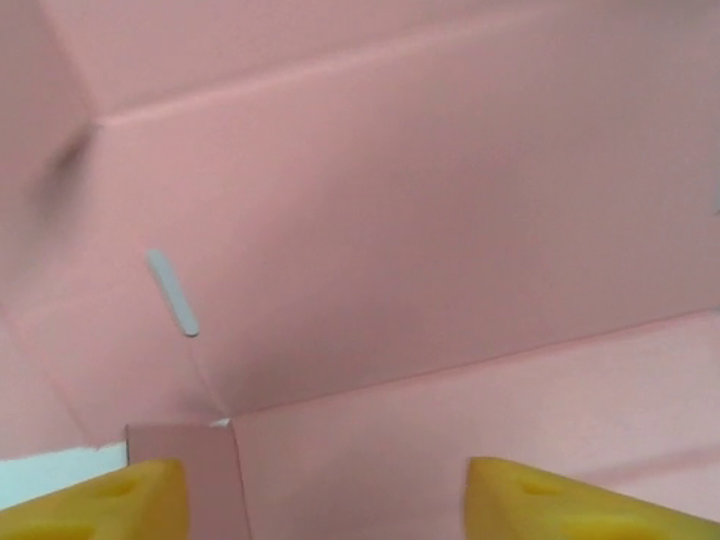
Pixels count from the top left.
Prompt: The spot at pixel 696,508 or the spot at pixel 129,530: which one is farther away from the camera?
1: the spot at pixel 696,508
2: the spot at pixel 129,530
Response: 1: the spot at pixel 696,508

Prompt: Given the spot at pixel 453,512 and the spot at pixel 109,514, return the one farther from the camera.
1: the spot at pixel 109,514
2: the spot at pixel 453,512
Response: 2: the spot at pixel 453,512

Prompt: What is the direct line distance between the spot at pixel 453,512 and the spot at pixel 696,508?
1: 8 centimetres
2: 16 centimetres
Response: 1: 8 centimetres

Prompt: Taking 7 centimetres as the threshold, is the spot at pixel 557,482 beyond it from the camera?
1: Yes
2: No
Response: 1: Yes

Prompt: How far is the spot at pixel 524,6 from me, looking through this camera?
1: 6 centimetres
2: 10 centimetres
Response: 2: 10 centimetres

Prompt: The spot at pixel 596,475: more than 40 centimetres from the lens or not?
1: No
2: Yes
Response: 1: No

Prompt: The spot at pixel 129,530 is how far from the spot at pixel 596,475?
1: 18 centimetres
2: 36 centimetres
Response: 1: 18 centimetres

